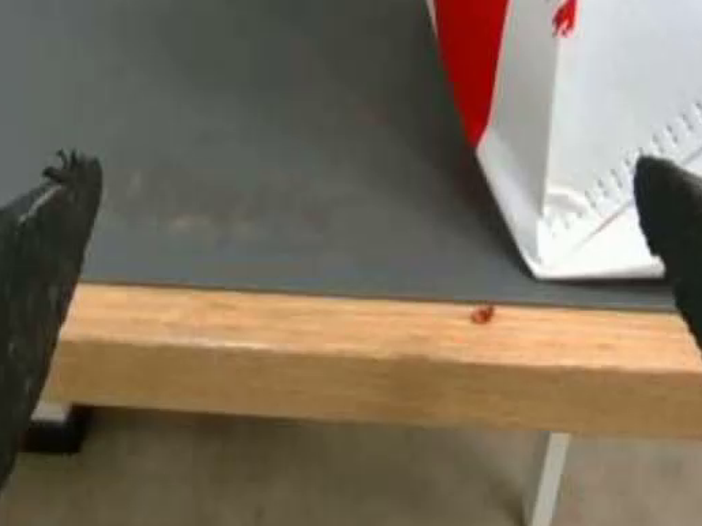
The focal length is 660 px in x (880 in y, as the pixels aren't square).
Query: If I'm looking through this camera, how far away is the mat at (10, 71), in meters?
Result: 0.366m
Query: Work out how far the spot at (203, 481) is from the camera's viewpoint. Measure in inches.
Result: 45.3in
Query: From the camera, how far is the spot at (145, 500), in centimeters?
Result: 112.5cm
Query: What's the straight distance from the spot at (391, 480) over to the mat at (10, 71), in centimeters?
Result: 92.1cm
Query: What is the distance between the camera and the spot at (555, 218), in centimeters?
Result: 25.4cm
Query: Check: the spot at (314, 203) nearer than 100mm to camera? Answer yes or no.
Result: no
